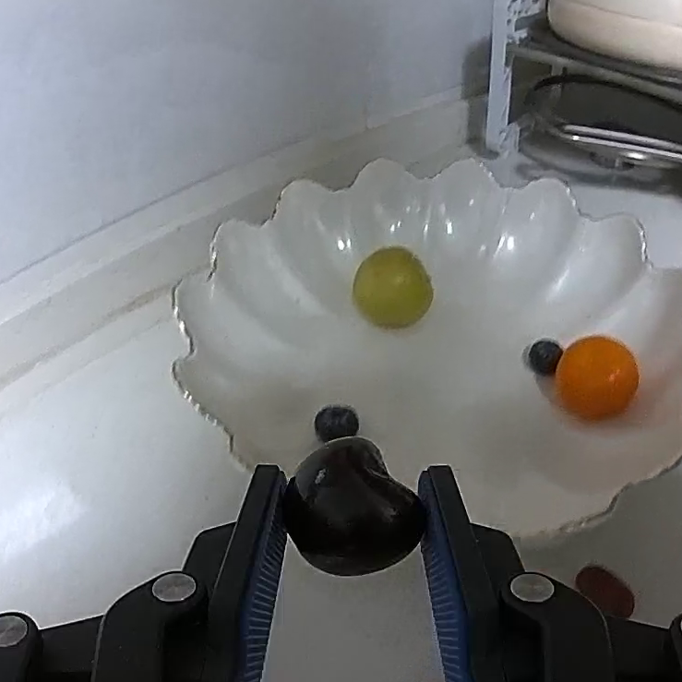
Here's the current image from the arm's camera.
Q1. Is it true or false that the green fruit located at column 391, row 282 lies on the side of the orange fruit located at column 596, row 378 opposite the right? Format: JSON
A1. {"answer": "true"}

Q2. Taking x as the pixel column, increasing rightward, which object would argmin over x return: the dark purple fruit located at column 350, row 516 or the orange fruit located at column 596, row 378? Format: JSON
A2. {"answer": "the dark purple fruit"}

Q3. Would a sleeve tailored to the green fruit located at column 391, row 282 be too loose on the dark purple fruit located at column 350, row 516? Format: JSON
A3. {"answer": "yes"}

